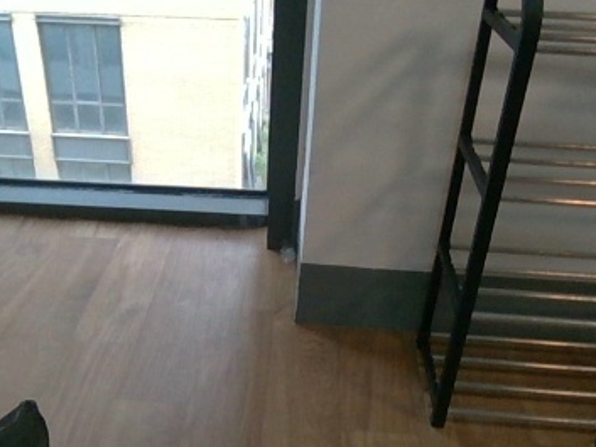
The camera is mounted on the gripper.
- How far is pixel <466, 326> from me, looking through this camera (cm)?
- 72.7 centimeters.
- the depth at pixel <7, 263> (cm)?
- 112.0 centimeters.
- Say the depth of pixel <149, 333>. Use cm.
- 95.2 centimeters.
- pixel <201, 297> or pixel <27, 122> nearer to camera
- Pixel <201, 297>.
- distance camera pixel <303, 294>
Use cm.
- 96.8 centimeters.
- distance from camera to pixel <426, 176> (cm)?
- 88.2 centimeters.
